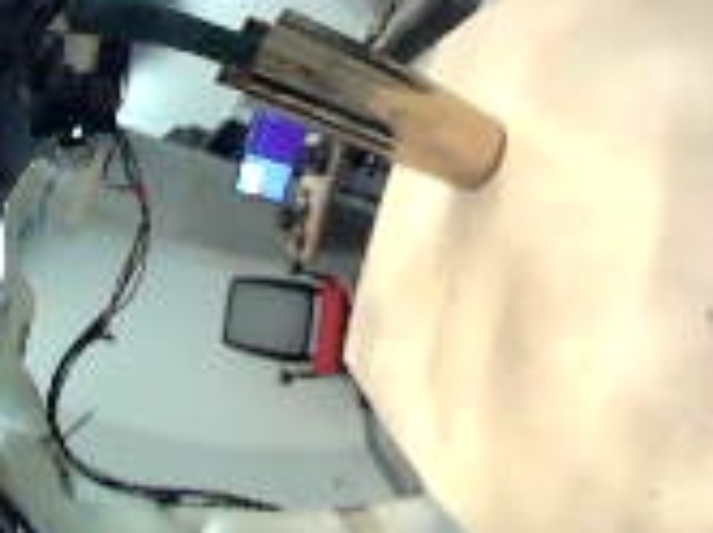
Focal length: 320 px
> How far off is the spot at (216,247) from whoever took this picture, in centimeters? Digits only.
242.1
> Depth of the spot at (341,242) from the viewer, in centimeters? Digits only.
261.8
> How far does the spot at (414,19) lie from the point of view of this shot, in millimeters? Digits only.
2492
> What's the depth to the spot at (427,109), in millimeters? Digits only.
305
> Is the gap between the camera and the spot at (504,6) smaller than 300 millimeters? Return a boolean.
False
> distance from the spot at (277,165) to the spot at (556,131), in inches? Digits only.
77.8
